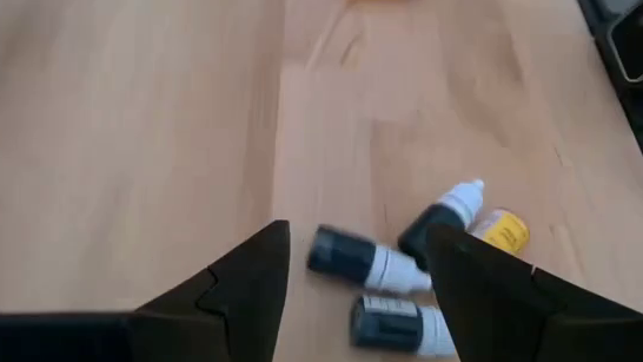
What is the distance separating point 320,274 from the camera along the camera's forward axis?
0.16 metres

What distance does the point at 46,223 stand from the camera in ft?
0.53

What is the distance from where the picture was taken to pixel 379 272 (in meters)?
0.15

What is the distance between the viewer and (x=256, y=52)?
0.697 ft

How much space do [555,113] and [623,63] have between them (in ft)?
0.15

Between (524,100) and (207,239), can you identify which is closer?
(207,239)

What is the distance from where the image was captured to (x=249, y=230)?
16.8 centimetres

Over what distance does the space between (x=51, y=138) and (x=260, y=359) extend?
0.16 meters

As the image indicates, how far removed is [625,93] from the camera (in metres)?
0.21

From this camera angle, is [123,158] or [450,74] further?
[450,74]

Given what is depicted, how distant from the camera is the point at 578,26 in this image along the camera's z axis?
0.817ft

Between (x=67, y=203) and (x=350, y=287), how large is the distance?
127mm

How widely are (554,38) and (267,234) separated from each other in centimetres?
24.3

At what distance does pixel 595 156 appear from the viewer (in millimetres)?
204

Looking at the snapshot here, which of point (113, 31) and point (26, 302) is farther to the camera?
point (113, 31)

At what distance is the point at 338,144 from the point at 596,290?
0.448 feet

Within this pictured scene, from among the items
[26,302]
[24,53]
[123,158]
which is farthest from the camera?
[24,53]

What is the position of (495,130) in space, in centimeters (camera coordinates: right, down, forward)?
(9.4, -2.8, 20.5)

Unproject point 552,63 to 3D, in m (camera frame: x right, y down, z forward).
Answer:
(0.143, -0.073, 0.232)

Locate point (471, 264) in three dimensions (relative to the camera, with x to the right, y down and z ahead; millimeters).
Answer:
(31, 17, 79)

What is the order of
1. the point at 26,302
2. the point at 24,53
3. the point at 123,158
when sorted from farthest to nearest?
the point at 24,53, the point at 123,158, the point at 26,302

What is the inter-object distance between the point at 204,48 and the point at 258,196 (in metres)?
0.09

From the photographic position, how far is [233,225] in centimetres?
16.8
